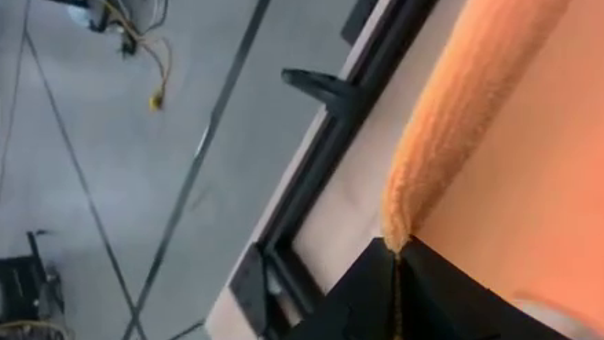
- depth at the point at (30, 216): 4767 mm
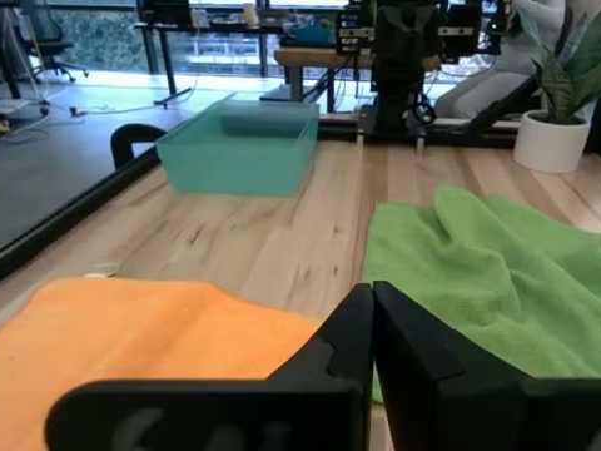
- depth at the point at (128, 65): 4714 mm
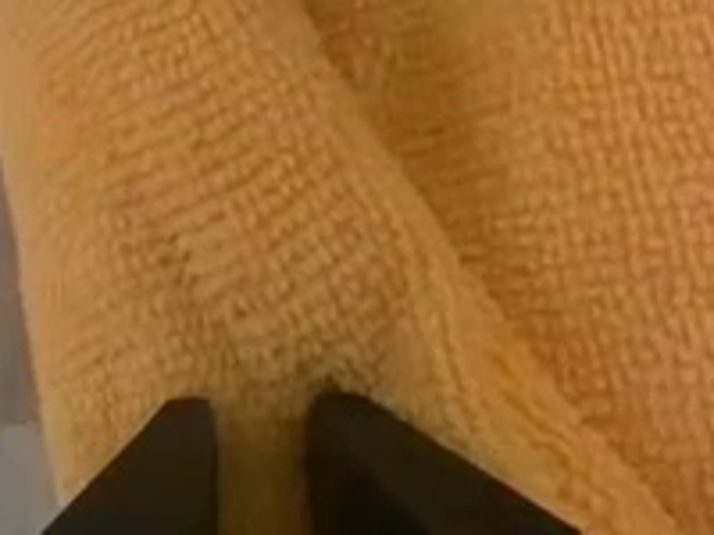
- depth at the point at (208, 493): 82 mm
